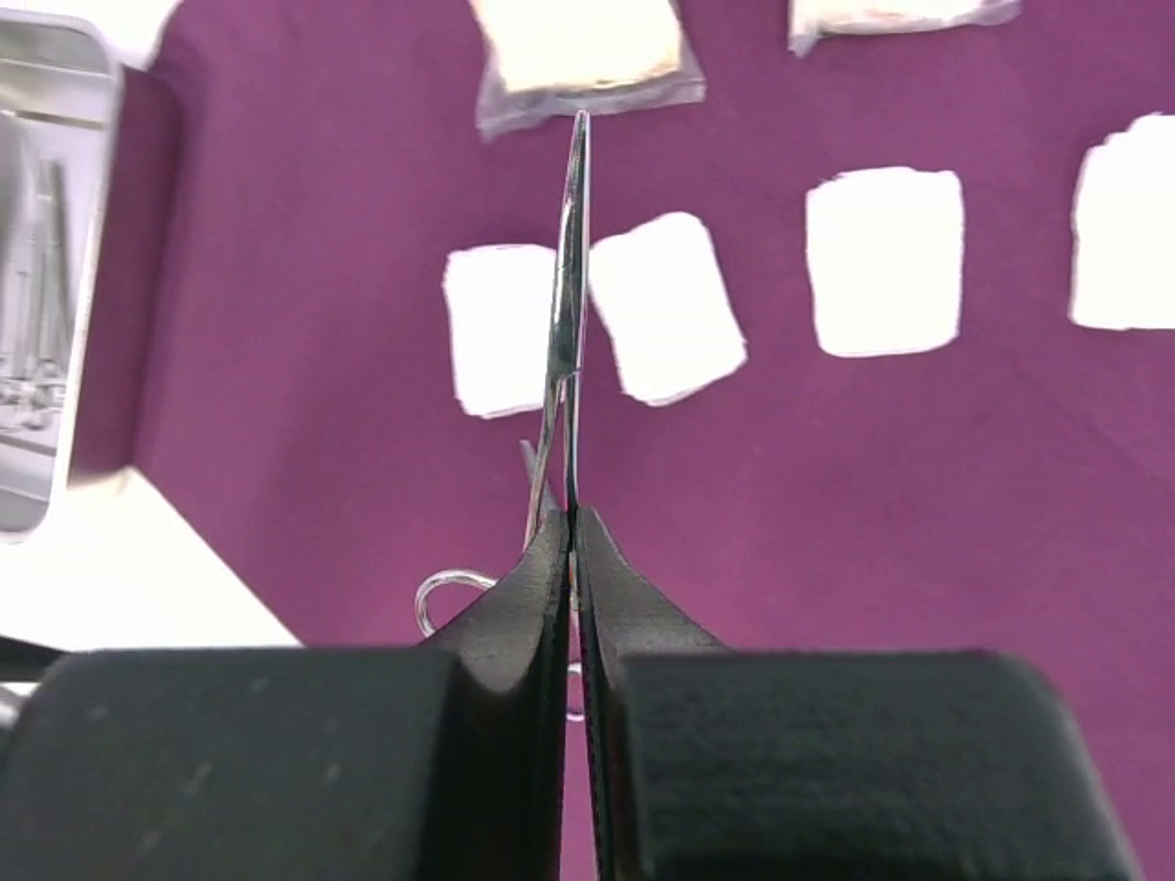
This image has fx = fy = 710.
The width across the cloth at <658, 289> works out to 5 centimetres.
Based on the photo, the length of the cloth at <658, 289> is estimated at 7 centimetres.
